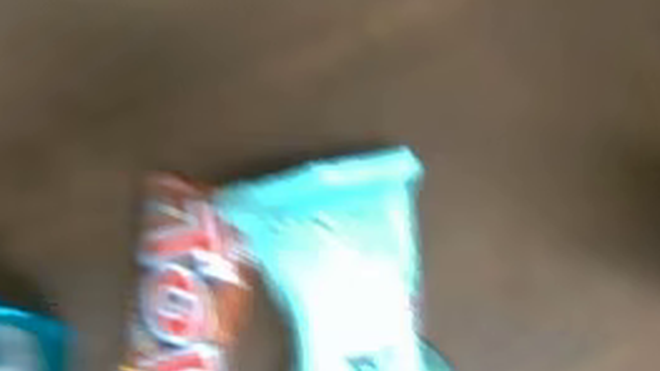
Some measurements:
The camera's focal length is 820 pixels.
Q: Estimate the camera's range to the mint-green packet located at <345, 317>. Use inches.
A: Its depth is about 12.6 inches.
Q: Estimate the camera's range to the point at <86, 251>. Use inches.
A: Its depth is about 13.4 inches.
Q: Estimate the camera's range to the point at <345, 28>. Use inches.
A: Its depth is about 14.7 inches.
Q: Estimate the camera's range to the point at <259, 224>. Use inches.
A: Its depth is about 12.9 inches.
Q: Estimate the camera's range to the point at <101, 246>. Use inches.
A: Its depth is about 13.5 inches.
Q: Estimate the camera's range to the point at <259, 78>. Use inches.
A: Its depth is about 14.4 inches.
